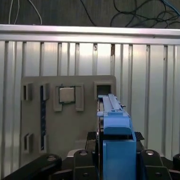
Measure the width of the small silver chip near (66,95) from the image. 1.3 inches
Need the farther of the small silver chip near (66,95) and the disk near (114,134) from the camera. The small silver chip
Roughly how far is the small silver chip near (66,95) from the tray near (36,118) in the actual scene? 3.4 inches
